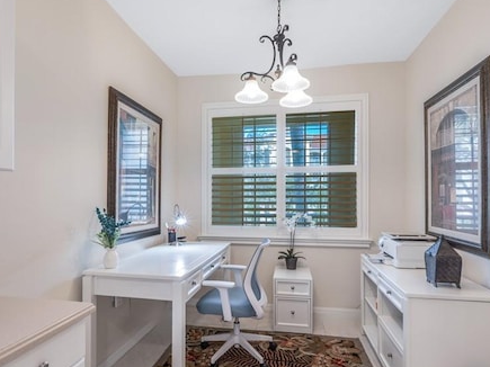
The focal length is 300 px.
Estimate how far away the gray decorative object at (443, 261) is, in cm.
174.1
